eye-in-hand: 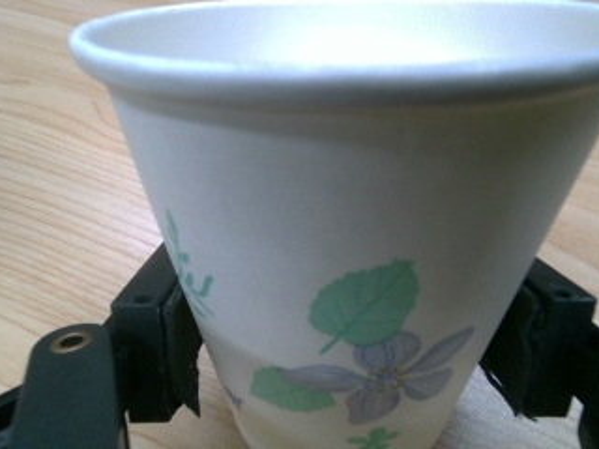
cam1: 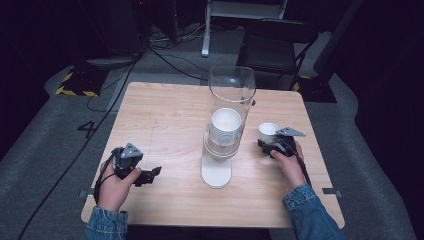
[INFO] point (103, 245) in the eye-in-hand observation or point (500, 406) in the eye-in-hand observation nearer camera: point (500, 406) in the eye-in-hand observation
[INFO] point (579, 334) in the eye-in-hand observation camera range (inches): 2.7
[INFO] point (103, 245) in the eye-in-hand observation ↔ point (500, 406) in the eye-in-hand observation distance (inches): 5.3
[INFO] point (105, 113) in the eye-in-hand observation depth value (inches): 7.6
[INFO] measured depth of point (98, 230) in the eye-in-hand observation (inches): 5.9
